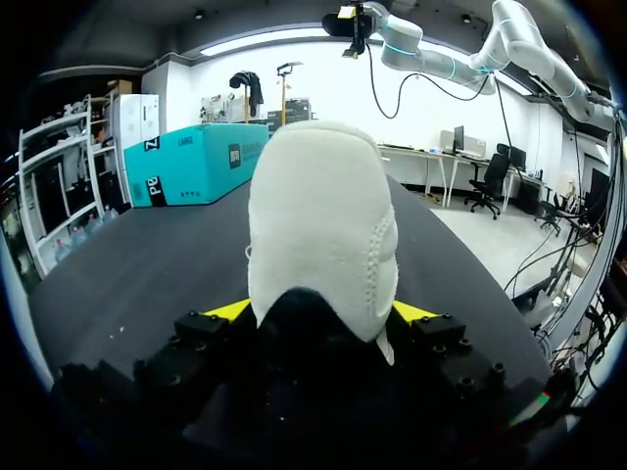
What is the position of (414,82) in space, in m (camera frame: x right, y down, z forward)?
(1.472, -2.246, 2.284)

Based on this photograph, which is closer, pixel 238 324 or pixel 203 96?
pixel 238 324

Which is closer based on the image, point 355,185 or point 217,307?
point 355,185

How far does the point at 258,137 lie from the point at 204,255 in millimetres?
477

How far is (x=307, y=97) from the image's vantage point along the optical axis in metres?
2.381

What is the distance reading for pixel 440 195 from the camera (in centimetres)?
300.3

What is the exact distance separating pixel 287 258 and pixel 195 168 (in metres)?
0.361

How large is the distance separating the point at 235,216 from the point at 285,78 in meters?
2.487

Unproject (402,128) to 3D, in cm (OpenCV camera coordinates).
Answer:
(126.3, -152.7, 265.0)

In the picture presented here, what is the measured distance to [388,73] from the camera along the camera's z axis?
228.1cm

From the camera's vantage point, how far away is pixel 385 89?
2.406 m

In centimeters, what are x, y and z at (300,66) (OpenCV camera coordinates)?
(-22.7, -210.6, 202.1)

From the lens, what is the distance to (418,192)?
310.9 centimetres

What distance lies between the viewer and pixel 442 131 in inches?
99.85

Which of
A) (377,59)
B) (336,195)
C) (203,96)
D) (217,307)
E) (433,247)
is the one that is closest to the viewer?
(336,195)

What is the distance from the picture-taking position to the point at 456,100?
2294mm

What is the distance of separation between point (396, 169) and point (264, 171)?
3396 mm

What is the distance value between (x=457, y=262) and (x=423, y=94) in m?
3.369

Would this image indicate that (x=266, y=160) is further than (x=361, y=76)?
No

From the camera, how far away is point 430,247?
0.221 m

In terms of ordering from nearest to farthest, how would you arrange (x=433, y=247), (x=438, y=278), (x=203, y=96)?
(x=438, y=278), (x=433, y=247), (x=203, y=96)

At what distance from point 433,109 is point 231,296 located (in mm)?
3536

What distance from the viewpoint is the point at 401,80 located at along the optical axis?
2.308 metres
